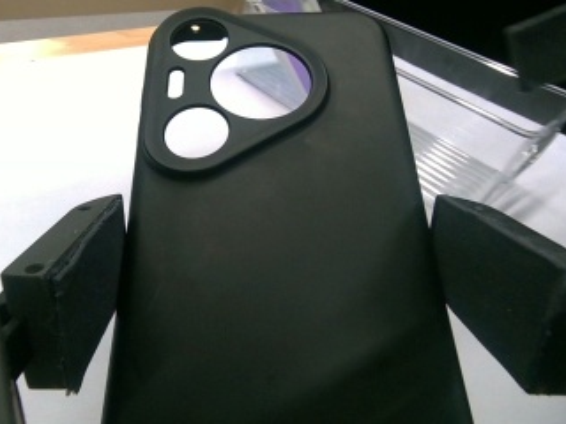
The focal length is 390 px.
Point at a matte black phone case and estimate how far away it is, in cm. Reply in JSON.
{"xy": [282, 327], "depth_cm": 7.7}
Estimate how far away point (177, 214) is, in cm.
8.8
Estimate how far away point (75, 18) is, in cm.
194.8
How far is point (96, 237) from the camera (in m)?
0.076
